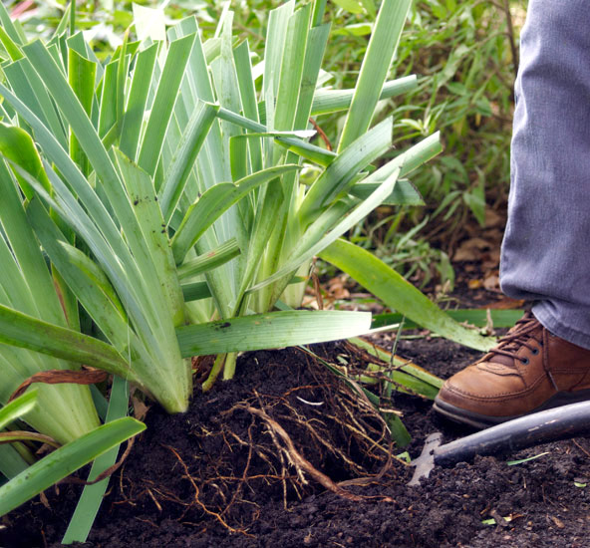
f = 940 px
### Estimate the physical length of the green grass blade @ (x=270, y=332) from the picture.
A. 13 in
B. 7 in
B. 7 in

